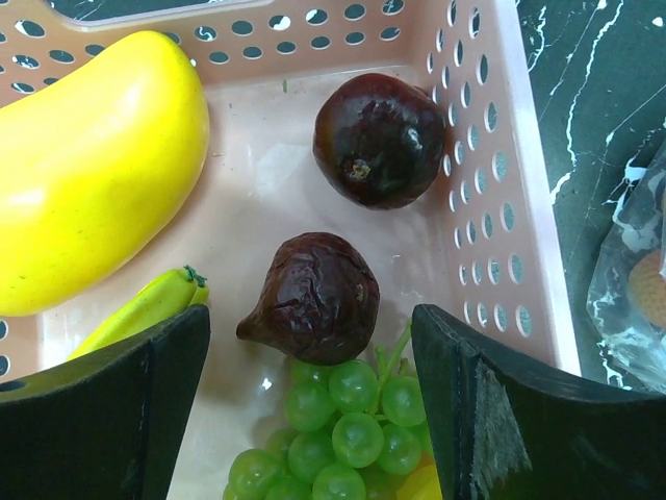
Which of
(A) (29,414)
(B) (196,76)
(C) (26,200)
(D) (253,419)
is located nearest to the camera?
(A) (29,414)

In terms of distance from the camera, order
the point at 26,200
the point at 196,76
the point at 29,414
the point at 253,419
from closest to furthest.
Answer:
the point at 29,414
the point at 26,200
the point at 196,76
the point at 253,419

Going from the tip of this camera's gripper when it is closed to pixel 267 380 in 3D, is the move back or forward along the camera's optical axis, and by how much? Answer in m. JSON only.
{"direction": "forward", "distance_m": 0.034}

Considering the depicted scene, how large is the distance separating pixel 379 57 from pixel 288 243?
98 mm

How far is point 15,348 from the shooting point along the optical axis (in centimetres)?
17.1

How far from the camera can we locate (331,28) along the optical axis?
16.2 centimetres

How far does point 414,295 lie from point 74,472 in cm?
14.1

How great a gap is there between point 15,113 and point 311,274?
115mm

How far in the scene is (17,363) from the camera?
0.172 meters

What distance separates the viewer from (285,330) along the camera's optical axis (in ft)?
0.459

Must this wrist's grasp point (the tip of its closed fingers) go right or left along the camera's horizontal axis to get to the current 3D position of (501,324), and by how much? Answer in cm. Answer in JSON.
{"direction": "right", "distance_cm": 6.3}

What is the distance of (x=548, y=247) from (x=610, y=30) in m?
0.155

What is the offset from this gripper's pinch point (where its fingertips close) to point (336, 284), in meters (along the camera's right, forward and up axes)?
(0.009, -0.009, 0.006)

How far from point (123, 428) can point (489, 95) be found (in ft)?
0.413

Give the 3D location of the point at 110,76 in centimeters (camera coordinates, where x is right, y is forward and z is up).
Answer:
(-7.9, 14.3, 6.2)

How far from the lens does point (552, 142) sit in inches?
7.41

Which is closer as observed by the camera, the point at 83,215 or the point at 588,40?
the point at 83,215

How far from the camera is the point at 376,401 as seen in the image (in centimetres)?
15.6

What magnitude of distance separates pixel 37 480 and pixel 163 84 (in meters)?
0.128

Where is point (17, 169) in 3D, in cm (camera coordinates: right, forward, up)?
(-10.3, 13.2, 2.8)

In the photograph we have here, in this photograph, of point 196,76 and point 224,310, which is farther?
point 224,310

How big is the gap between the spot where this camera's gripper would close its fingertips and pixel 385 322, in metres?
0.048

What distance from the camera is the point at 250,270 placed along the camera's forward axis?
0.187 metres

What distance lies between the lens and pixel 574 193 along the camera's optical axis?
0.610 feet

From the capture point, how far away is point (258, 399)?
7.19 inches

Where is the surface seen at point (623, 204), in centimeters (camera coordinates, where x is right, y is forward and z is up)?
(13.2, 18.4, 2.2)
